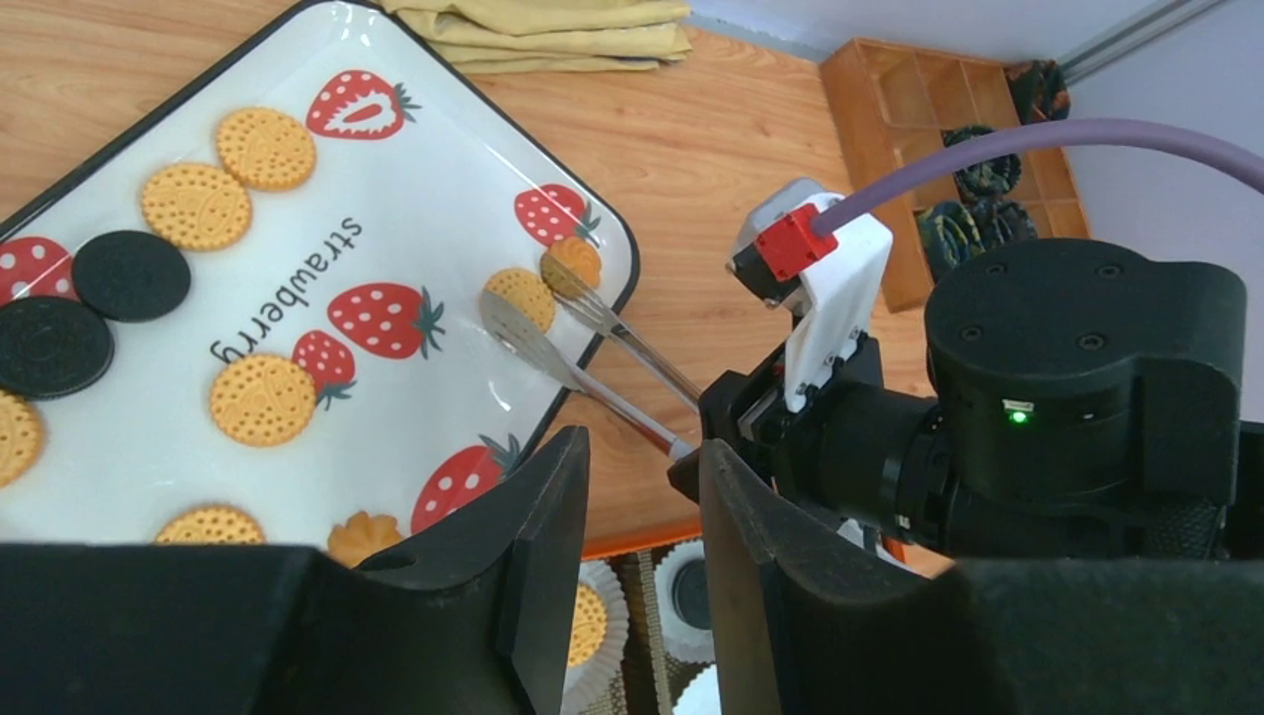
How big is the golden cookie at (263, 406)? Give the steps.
Real size ≈ 4.7 cm
Opposite edges: (263, 355), (263, 446)
Apparent size = 446 - 355 = 91 px
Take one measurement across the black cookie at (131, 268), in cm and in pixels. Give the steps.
Real size ≈ 4.5 cm
Opposite edges: (131, 231), (131, 321)
Apparent size = 321 - 231 = 90 px
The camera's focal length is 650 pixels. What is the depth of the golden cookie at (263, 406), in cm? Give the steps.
Distance from the camera = focal length * real size / apparent size = 650 * 4.7 / 91 = 33.6 cm
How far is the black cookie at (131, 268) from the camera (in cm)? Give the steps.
Distance from the camera = focal length * real size / apparent size = 650 * 4.5 / 90 = 32.5 cm
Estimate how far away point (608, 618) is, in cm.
39.4
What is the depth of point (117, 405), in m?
0.305
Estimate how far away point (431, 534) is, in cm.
8.5
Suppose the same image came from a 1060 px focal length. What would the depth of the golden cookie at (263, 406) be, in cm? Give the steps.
Distance from the camera = focal length * real size / apparent size = 1060 * 4.7 / 91 = 54.7 cm
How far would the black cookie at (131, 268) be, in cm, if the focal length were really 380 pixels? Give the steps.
Distance from the camera = focal length * real size / apparent size = 380 * 4.5 / 90 = 19.0 cm
